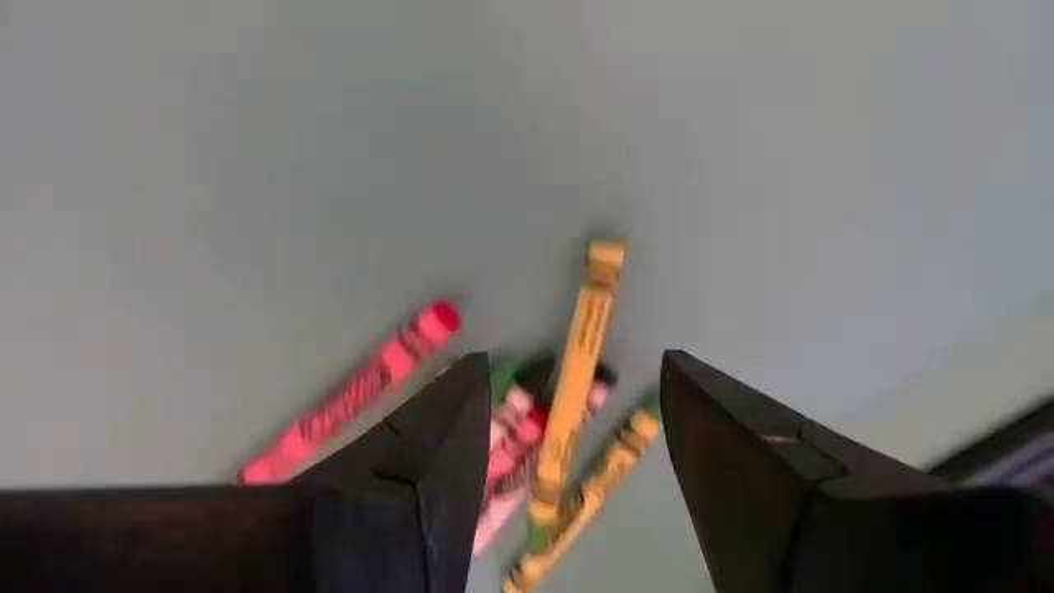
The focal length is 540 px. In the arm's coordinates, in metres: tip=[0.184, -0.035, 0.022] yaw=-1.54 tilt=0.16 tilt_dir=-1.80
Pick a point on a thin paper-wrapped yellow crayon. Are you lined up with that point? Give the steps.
Thin paper-wrapped yellow crayon: at (628, 445)
Going straight down, the gripper lands at: (548, 320)
Gap right in the picture ≈ 0.023 m
Gap up in the picture ≈ -0.038 m
Picture right, in the arm's axes = (cos(yaw), sin(yaw)) = (cos(-1.54), sin(-1.54)) = (0.031, -1.000)
Picture up, in the arm's axes = (-sin(yaw), cos(yaw)) = (1.000, 0.031)
Move = gap right × picture right + gap up × picture up = 0.023 × (0.031, -1.000) + (-0.038) × (1.000, 0.031) = (-0.037, -0.024) m
Goal = tip + move = (0.184, -0.035) + (-0.037, -0.024) = (0.147, -0.059) m
Distance to move = √((-0.037)² + (-0.024)²) = 0.044 m
Lined up (within 0.02 m)? 0.044 ≥ 0.02, so no
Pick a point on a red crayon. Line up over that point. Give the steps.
Red crayon: at (433, 326)
Going straight down, the gripper lands at: (548, 320)
Gap right in the picture ≈ -0.029 m
Gap up in the picture ≈ 0.003 m
Picture right, in the arm's axes = (cos(yaw), sin(yaw)) = (cos(-1.54), sin(-1.54)) = (0.031, -1.000)
Picture up, in the arm's axes = (-sin(yaw), cos(yaw)) = (1.000, 0.031)
Move = gap right × picture right + gap up × picture up = -0.029 × (0.031, -1.000) + 0.003 × (1.000, 0.031) = (0.002, 0.029) m
Goal = tip + move = (0.184, -0.035) + (0.002, 0.029) = (0.186, -0.006) m
Distance to move = √(0.002² + 0.029²) = 0.029 m
Lined up before moving (within 0.02 m)? 0.029 ≥ 0.02, so no
